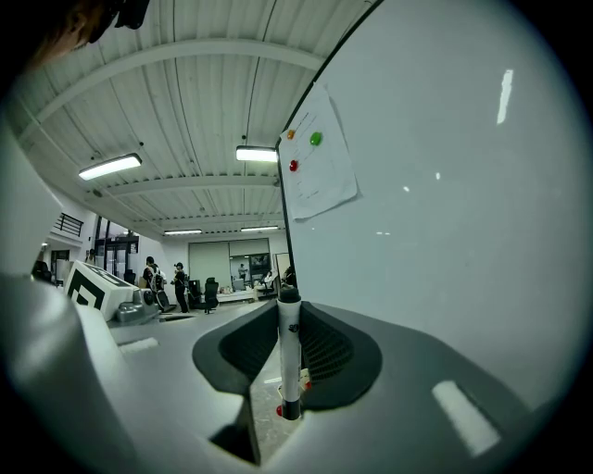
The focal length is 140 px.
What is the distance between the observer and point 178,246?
356.4cm

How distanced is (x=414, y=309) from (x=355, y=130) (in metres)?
0.26

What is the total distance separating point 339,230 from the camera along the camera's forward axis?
0.23 meters

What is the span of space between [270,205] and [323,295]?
3.43 m

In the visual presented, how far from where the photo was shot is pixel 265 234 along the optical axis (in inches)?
168.91

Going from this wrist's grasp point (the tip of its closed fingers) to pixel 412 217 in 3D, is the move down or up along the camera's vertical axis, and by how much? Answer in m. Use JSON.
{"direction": "up", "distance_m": 0.072}

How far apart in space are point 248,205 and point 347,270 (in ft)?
11.38

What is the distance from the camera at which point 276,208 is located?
3.75m

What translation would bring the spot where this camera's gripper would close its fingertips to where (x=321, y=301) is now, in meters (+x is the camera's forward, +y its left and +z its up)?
(0.164, -0.062, -0.084)

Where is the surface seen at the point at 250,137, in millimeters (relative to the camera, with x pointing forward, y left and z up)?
(1529, 568, 1247)

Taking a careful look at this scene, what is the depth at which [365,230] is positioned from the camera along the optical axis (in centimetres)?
18.1

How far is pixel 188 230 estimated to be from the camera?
3.38m

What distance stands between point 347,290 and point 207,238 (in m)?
4.57

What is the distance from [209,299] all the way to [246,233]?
218.8 centimetres

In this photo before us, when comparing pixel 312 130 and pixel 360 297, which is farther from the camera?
pixel 312 130

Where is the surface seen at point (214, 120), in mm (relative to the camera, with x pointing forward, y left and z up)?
(1171, 899, 1277)

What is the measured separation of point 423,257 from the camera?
0.11m

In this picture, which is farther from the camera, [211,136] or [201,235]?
[201,235]

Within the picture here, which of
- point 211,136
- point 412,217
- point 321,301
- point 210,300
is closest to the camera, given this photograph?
point 412,217

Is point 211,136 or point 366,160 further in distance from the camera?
point 211,136

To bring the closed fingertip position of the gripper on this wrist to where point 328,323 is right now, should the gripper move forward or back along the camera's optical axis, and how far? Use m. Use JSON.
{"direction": "back", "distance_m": 0.032}

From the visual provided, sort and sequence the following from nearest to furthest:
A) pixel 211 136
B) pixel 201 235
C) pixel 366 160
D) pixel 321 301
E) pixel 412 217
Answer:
pixel 412 217 < pixel 366 160 < pixel 321 301 < pixel 211 136 < pixel 201 235

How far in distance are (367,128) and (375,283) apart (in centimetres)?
21.9

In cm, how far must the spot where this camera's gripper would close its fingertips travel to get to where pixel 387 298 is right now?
13.5

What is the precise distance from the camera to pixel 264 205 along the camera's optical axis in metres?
3.48

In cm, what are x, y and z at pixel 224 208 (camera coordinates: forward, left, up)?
(324.3, 175.7, 65.7)

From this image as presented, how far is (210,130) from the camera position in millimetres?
1271
